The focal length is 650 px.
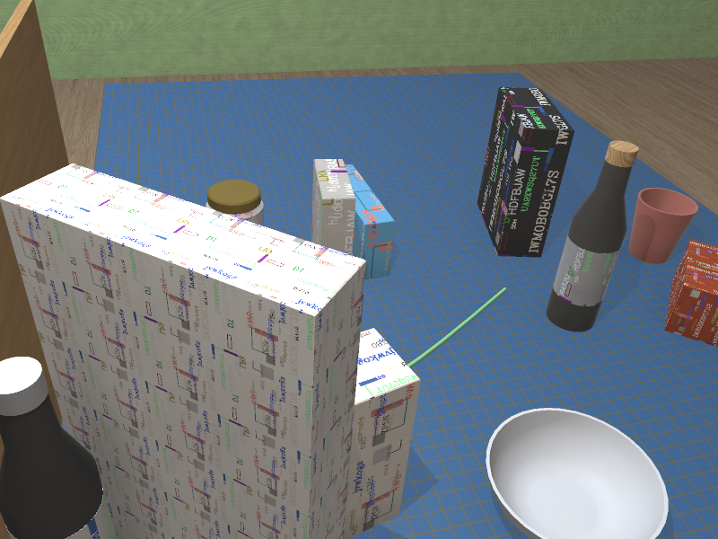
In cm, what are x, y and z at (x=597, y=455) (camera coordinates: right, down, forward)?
(22.4, 17.4, 61.1)

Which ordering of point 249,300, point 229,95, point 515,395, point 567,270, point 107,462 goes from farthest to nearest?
point 229,95 > point 567,270 > point 515,395 > point 107,462 > point 249,300

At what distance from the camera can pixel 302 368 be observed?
12.44 inches

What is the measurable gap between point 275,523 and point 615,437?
35.3 cm

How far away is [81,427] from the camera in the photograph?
1.497 ft

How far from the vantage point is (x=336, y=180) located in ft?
2.302

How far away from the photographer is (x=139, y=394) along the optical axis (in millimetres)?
398

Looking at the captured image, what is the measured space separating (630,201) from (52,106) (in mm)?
1146

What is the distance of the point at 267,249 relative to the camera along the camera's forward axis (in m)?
0.335

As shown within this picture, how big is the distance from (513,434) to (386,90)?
102.5cm

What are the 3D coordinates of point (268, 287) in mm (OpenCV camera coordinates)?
(-43, 9, 308)

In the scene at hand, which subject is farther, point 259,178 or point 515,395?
point 259,178

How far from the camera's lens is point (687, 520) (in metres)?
0.582

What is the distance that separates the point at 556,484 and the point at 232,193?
1.598 ft

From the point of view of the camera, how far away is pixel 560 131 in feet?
2.683

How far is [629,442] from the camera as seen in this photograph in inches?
23.33

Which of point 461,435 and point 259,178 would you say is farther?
point 259,178

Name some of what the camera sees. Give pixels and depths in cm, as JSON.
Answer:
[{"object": "box", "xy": [522, 171], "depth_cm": 84.7}, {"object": "bowl", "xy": [574, 478], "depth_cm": 60.7}, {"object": "bottle", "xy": [592, 244], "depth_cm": 72.5}, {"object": "cup", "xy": [658, 225], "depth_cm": 89.1}]
